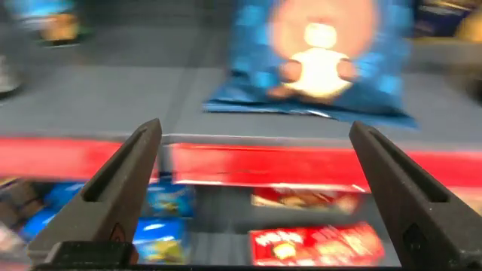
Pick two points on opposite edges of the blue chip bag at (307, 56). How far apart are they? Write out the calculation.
Physical span ≈ 16.4 cm
Edge pixels: (230, 51), (402, 63)
Span in pixels = √((402 − 230)² + (63 − 51)²) = 172 px
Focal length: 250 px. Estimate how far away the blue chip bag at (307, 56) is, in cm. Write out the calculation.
Depth = focal length × physical span / span in pixels = 250 × 16.4 / 172 = 23.8 cm
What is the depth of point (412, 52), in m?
0.38
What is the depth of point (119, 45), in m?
0.39
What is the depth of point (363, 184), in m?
0.23
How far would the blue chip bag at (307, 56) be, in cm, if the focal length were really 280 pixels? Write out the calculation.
Depth = focal length × physical span / span in pixels = 280 × 16.4 / 172 = 26.7 cm
